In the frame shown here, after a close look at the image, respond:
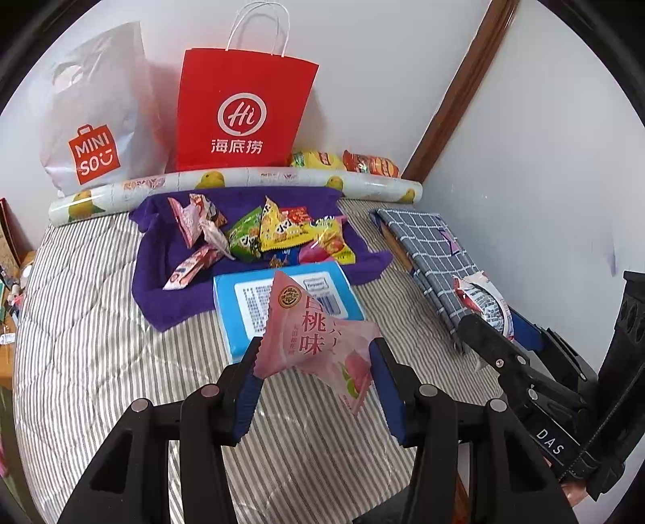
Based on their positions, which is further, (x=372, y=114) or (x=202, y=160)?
(x=372, y=114)

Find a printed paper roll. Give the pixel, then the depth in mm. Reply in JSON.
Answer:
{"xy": [242, 180], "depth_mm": 395}

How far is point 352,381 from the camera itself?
0.387ft

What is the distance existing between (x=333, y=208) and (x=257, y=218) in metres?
0.170

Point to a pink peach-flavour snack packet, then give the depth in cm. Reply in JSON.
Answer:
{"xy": [318, 342], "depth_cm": 11.4}

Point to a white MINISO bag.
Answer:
[96, 121]

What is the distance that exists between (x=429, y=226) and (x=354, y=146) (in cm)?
30.4

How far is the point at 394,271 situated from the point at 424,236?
0.143m

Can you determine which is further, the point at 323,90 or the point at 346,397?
the point at 323,90

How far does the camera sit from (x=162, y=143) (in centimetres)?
33.5

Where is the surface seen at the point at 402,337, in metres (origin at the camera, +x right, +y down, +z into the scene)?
(0.125, 0.086, 0.347)

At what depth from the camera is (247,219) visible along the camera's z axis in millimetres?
327

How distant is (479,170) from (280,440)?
769mm

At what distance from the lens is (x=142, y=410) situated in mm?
59

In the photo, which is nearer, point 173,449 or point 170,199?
point 173,449

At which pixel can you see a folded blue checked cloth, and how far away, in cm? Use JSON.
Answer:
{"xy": [431, 253], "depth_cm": 47.7}

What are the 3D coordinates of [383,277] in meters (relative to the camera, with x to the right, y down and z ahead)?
(0.114, -0.004, 0.422)

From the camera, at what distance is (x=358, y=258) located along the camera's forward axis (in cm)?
38.3

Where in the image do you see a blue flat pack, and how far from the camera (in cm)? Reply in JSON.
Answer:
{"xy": [242, 314], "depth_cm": 23.2}

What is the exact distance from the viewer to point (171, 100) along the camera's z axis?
1.064ft

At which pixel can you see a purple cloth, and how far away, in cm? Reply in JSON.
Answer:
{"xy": [161, 294], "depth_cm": 23.3}

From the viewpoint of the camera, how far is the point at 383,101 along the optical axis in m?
0.513

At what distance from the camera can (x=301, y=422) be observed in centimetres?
23.6
